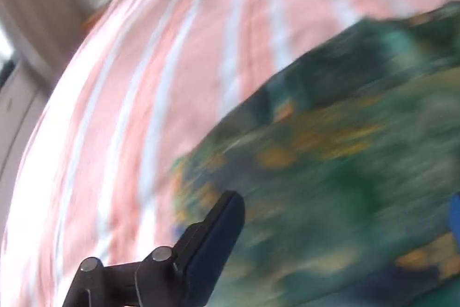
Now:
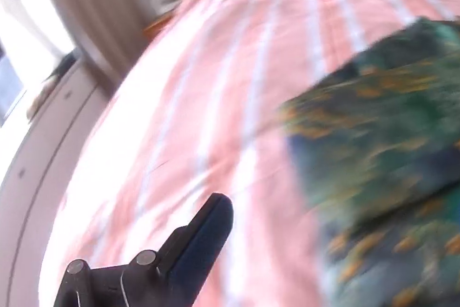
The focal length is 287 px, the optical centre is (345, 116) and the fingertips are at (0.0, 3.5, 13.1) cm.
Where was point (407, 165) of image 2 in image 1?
[324, 296]
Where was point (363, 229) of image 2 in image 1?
out of view
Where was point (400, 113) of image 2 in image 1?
[320, 199]
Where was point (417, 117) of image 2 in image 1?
[344, 208]
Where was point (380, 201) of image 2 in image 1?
out of view
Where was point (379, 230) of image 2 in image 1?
out of view
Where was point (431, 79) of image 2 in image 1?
[371, 133]
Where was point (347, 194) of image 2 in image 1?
out of view
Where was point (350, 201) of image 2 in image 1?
out of view
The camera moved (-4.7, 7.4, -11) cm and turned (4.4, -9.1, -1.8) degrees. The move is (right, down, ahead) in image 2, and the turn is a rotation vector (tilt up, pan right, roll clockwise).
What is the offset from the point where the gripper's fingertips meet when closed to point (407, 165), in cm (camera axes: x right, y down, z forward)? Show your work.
Same point in image 1: (324, 296)
Lens distortion: too large to triangulate
Depth ~ 25.2 cm
Right of the camera ~ 5.6 cm
Down from the camera ~ 4.4 cm
From the fingertips = (right, down, depth) - fingertips = (5.6, 4.4, 25.2) - (0.0, 3.5, 13.1) = (5.6, 0.9, 12.1) cm
Between the fingers? no
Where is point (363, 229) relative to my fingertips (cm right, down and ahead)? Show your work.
Same point in image 1: out of view, so can't triangulate
Depth ~ 24.1 cm
Right of the camera ~ 1.6 cm
Down from the camera ~ 10.0 cm
From the fingertips = (right, down, depth) - fingertips = (1.6, 10.0, 24.1) - (0.0, 3.5, 13.1) = (1.6, 6.5, 11.0) cm
Between the fingers? no
